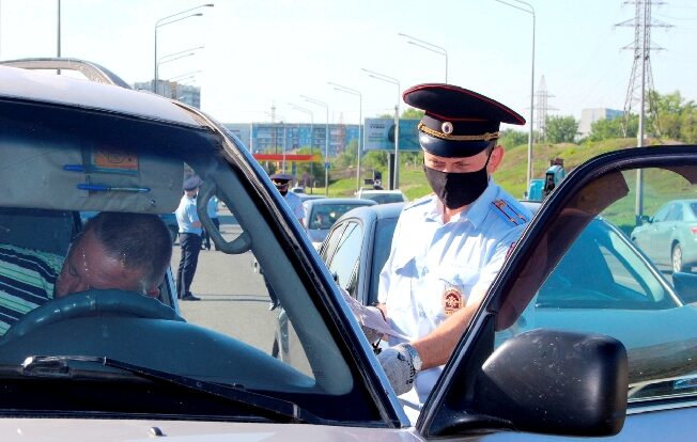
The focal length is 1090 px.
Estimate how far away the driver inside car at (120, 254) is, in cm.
234.2
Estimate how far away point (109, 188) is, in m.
2.318
